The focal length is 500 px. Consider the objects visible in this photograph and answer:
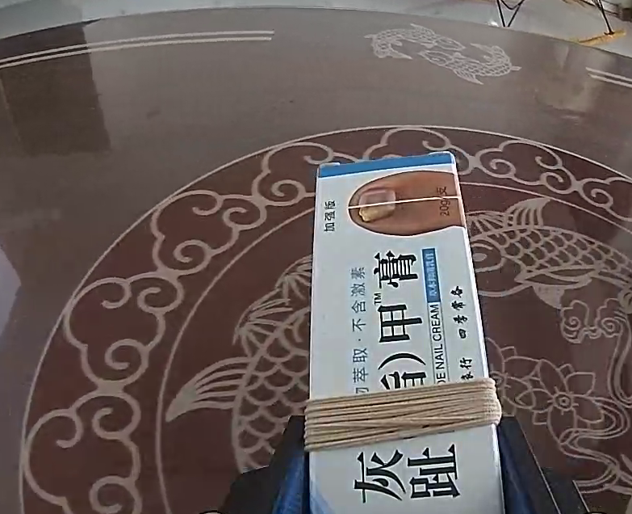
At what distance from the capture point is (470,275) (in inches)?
5.02

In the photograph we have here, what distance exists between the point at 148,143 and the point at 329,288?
17.7cm

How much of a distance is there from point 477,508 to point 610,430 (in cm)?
9.6

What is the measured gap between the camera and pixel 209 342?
17.9 centimetres

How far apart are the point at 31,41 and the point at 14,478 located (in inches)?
16.27

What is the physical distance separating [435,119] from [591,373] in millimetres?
175

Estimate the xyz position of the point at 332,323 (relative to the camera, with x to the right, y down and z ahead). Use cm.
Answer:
(0.4, 1.7, 12.9)

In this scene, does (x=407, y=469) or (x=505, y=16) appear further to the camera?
(x=505, y=16)

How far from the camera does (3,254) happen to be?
0.21m

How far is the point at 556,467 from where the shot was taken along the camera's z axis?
143 mm

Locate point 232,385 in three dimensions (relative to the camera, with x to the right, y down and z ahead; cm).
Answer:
(-3.0, 4.4, 16.7)

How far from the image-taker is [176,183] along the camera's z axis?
239 mm

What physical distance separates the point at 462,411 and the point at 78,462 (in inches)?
5.02

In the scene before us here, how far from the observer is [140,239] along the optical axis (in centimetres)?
21.4

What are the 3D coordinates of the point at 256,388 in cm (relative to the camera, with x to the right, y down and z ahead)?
(-2.1, 4.5, 16.7)

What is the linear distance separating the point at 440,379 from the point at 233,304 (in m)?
0.10

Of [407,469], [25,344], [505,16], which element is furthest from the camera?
[505,16]

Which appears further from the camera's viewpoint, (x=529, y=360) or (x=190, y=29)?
(x=190, y=29)

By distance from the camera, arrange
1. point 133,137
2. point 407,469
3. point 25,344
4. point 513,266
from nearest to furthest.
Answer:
point 407,469, point 25,344, point 513,266, point 133,137

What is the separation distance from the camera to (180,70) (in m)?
0.32

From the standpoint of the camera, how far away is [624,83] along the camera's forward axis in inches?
13.66

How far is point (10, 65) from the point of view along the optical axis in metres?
0.36

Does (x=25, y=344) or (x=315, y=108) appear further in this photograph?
(x=315, y=108)
